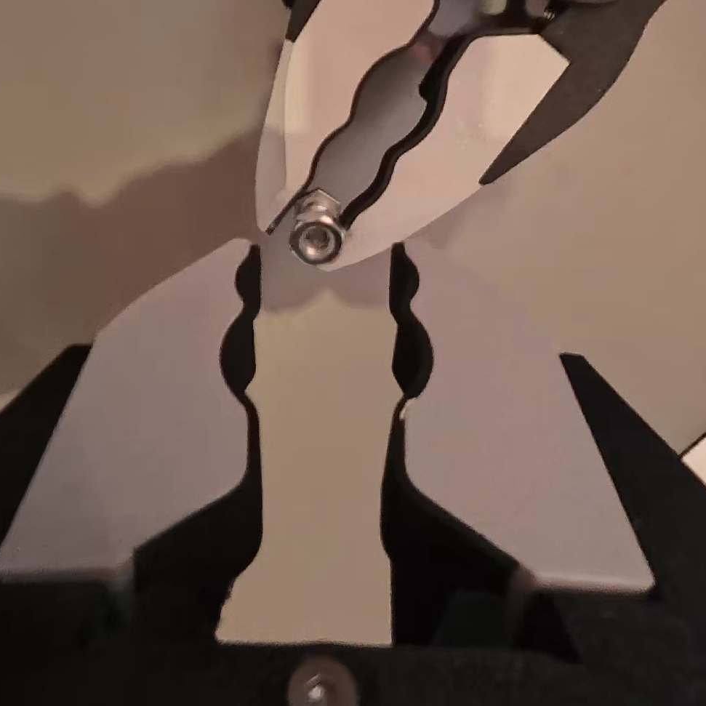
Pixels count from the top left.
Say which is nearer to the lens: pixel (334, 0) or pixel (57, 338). pixel (334, 0)
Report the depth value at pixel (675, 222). 0.335m
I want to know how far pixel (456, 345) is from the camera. 0.096m
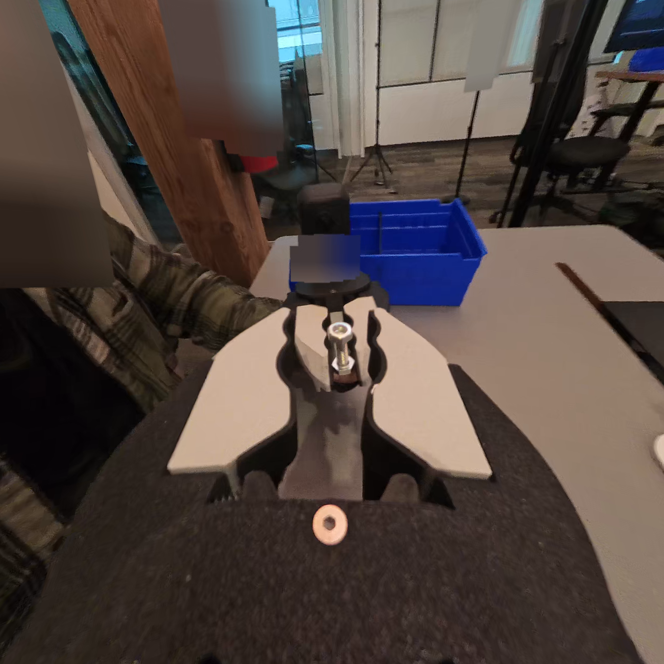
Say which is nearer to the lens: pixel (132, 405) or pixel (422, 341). pixel (422, 341)
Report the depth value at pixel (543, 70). 1.409m
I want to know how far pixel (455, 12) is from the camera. 3.426m
